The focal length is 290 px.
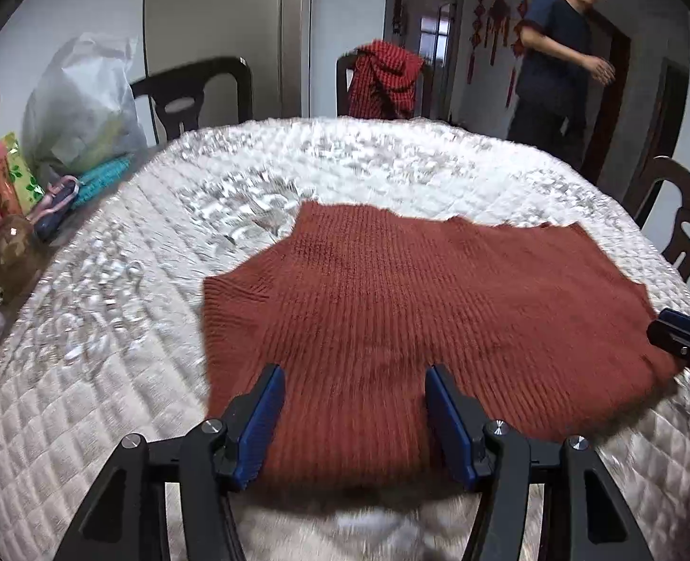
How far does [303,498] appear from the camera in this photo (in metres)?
0.101

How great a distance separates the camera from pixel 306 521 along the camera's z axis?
9.3 centimetres

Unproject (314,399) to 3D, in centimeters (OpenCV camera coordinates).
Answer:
(-1.3, 5.0, 11.6)

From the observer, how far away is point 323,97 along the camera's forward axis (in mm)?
1447

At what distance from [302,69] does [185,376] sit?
1.089m

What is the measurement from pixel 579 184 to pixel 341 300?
574mm

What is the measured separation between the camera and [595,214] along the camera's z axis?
0.330m

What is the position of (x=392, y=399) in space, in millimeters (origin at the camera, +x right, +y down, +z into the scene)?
(20, 51, 117)

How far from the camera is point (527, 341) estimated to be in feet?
0.456

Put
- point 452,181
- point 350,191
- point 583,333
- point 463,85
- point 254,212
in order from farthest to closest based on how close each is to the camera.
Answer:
1. point 463,85
2. point 452,181
3. point 350,191
4. point 254,212
5. point 583,333

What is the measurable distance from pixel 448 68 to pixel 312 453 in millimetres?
3897

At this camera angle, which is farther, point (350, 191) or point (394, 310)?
point (350, 191)

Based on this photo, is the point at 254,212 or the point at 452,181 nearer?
the point at 254,212

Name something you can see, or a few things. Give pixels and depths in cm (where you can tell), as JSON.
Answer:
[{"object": "rust-red ribbed knit sweater", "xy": [405, 307], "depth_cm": 15.8}, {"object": "plastic bag", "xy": [81, 108]}, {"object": "red checked cloth", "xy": [384, 80], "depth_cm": 93.7}, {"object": "white quilted cover", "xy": [357, 164], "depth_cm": 35.5}, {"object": "person", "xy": [551, 61]}]

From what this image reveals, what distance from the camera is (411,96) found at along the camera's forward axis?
996mm

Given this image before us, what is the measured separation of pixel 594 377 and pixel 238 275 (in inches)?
8.96

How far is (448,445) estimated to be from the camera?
0.262 ft

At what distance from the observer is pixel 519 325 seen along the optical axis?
0.149 metres
